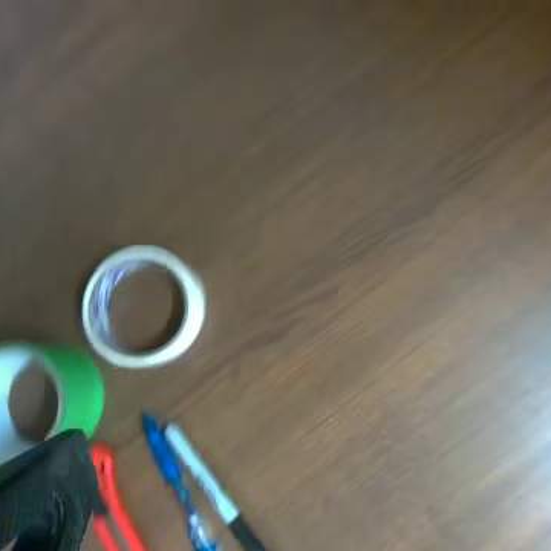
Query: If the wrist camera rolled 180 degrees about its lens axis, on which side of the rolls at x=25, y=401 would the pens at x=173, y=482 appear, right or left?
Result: left
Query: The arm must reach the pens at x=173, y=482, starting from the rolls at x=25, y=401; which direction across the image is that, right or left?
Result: right
